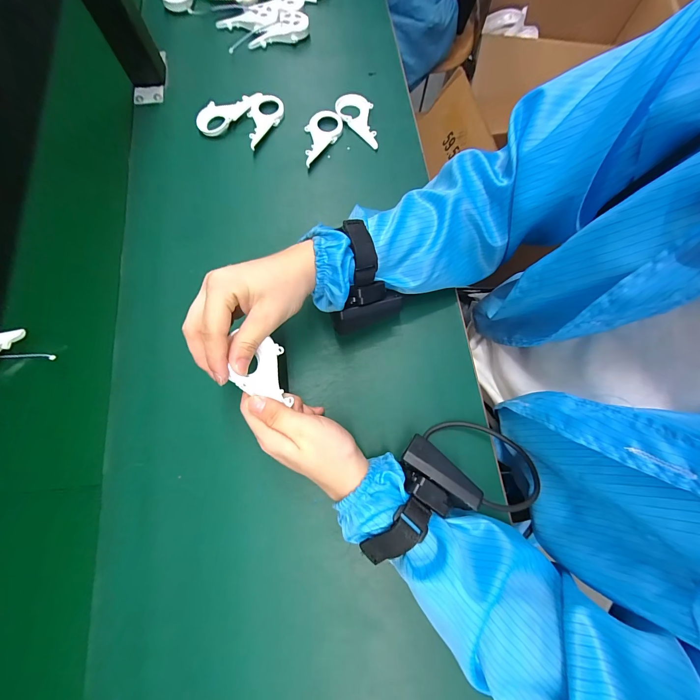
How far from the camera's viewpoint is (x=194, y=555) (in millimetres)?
294

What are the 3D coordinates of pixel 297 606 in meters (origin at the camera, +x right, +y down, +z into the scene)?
(-0.048, 0.233, 0.286)

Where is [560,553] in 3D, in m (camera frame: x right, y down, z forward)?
(0.170, 0.164, 0.256)

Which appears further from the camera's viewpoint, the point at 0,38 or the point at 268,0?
the point at 0,38

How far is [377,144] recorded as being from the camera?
423 mm

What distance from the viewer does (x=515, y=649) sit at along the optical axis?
0.217 m

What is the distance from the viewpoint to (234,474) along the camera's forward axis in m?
0.316

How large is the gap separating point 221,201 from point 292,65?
263 mm

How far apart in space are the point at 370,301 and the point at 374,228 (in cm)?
6.7

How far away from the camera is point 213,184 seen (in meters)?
0.405

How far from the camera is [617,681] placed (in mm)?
193

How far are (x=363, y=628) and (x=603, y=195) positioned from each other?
408 millimetres

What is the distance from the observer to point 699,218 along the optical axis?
16.9cm

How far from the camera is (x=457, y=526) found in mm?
251

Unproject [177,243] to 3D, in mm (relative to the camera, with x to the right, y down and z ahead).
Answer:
(-211, -131, 387)

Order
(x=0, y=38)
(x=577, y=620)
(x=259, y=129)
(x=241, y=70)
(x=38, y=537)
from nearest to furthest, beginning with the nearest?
1. (x=577, y=620)
2. (x=38, y=537)
3. (x=259, y=129)
4. (x=241, y=70)
5. (x=0, y=38)

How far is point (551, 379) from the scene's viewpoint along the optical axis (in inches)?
11.37

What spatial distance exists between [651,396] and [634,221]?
114 millimetres

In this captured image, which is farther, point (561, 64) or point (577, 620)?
point (561, 64)

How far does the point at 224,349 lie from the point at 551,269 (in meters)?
0.260

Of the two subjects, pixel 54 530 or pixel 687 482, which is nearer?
pixel 687 482

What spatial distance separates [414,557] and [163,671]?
23.9 centimetres

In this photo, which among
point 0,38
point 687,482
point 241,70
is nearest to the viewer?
point 687,482
